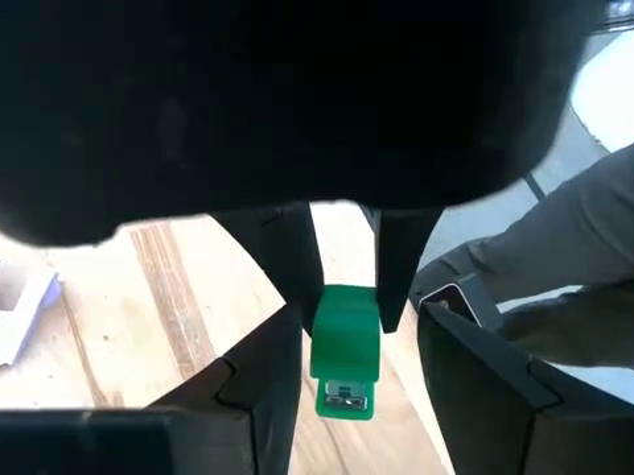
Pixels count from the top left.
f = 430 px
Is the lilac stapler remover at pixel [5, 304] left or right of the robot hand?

left

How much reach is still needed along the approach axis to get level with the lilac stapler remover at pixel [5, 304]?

10.2 centimeters

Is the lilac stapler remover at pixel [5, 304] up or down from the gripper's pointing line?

down

